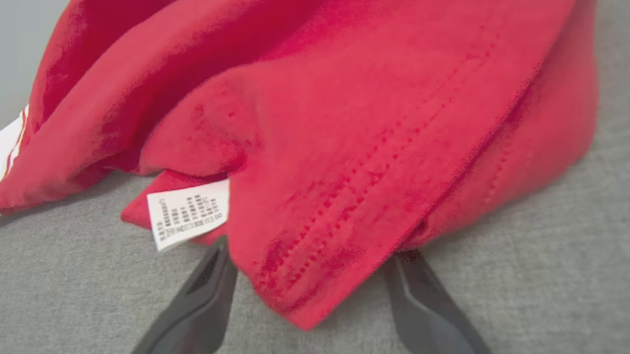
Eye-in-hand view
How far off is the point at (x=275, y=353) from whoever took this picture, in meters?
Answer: 0.098 meters
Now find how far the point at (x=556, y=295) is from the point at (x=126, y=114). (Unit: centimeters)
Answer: 15.8 centimeters
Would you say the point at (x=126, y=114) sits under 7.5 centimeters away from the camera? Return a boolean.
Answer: False
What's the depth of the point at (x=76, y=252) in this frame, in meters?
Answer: 0.172 meters
